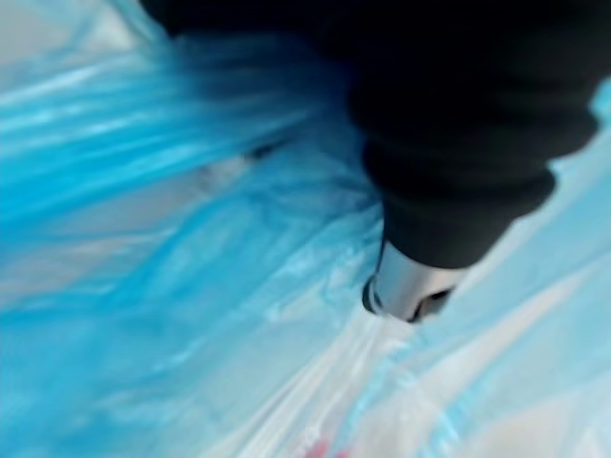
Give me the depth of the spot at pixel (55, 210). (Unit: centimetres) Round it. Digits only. 16
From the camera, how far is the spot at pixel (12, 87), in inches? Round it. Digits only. 6
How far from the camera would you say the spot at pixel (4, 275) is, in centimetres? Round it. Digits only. 16
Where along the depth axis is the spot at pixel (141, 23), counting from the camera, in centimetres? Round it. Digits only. 16
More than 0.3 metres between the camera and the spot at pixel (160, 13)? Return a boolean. false
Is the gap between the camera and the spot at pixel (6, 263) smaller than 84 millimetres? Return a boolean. false
